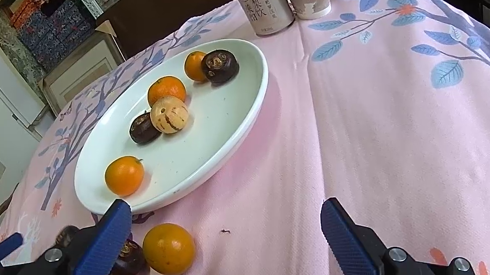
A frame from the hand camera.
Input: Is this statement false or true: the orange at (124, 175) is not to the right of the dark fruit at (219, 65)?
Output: true
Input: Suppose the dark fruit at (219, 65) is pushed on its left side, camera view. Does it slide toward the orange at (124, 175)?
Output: no
